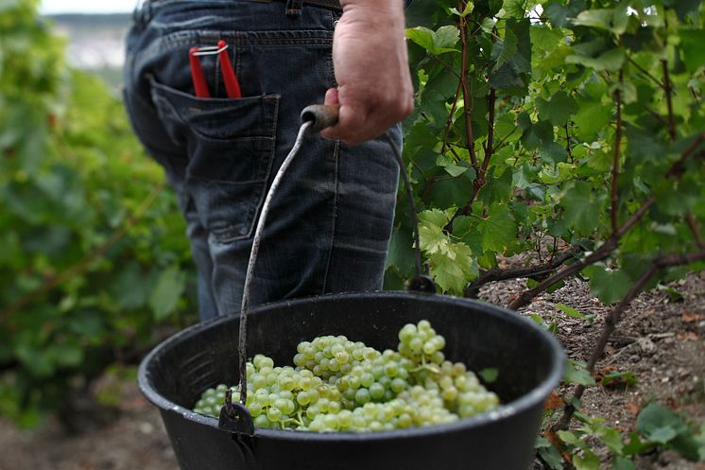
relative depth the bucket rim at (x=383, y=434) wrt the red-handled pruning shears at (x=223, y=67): -0.303 m
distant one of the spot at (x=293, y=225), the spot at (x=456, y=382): the spot at (x=293, y=225)
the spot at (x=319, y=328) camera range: 1.101 m
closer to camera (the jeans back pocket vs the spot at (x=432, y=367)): the spot at (x=432, y=367)
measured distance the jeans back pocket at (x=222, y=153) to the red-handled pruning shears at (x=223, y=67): 0.095 m
